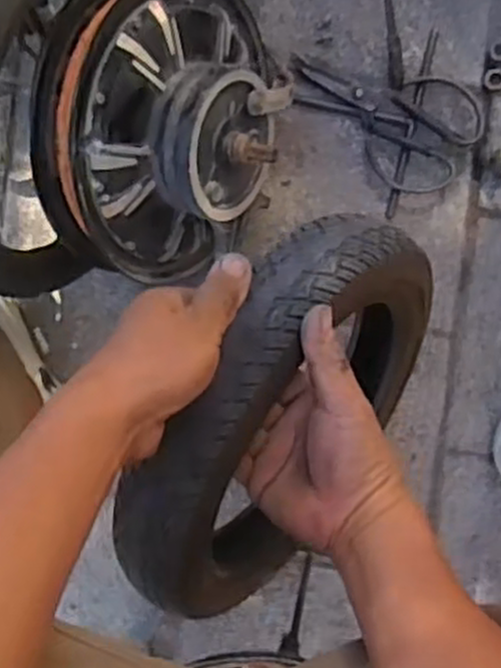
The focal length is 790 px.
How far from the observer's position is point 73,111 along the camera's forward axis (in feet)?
2.013

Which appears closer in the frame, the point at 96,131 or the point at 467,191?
the point at 96,131

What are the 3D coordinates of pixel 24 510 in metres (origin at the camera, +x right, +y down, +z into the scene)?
(-0.100, 0.079, 0.344)

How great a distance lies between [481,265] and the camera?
2.617 feet

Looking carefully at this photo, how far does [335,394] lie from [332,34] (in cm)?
51.0

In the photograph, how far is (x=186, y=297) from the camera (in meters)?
0.485

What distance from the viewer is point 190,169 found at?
0.638 meters

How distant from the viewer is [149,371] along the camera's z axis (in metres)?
0.420

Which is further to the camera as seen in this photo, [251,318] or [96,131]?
[96,131]

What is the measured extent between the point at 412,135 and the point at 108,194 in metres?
0.336

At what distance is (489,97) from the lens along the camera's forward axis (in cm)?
82.1

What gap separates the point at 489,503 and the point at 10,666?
0.565 meters

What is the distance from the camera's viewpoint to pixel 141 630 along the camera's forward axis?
0.805 metres

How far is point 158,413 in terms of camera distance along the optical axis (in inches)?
16.96

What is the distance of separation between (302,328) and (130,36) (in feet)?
0.962

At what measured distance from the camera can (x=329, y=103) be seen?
824mm

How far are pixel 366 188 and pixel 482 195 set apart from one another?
117 millimetres

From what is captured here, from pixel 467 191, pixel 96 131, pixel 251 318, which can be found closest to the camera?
pixel 251 318

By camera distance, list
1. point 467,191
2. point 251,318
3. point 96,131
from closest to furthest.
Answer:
point 251,318 < point 96,131 < point 467,191

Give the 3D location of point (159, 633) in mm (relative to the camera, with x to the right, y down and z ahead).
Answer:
(-95, 316, 804)

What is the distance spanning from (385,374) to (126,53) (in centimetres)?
34.0

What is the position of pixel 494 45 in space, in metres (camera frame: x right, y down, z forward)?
(0.250, -0.291, 0.829)
